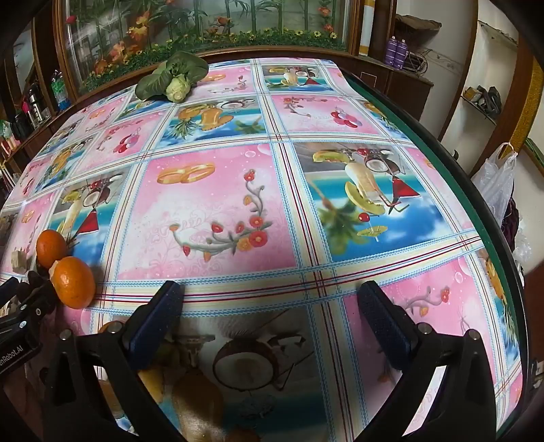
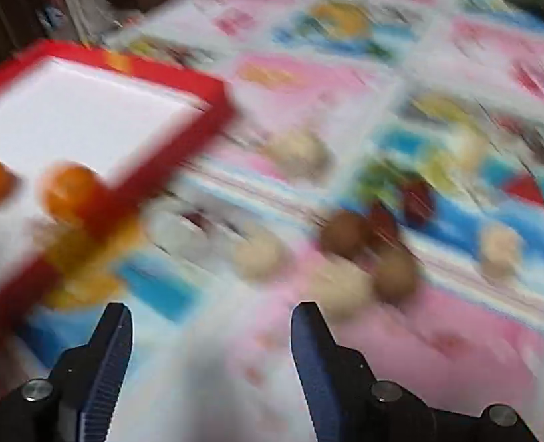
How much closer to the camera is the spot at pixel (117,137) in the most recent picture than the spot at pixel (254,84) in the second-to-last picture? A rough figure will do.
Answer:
56 mm
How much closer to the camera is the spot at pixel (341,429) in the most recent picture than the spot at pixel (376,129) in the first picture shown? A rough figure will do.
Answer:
157 mm
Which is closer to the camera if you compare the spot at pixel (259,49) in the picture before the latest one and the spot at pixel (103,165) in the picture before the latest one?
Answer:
The spot at pixel (103,165) in the picture before the latest one
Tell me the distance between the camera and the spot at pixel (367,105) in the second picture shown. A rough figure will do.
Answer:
About 257 mm
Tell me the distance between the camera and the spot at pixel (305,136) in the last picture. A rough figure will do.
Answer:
About 210 mm
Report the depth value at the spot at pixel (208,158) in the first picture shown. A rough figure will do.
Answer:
About 182 mm
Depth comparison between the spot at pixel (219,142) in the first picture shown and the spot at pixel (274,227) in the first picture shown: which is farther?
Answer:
The spot at pixel (219,142) in the first picture shown
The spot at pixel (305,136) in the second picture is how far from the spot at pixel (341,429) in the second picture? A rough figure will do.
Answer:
About 161 mm
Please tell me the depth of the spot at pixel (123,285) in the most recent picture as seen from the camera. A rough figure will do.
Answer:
About 188 mm
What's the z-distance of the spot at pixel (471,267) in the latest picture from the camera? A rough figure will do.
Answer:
About 168 mm
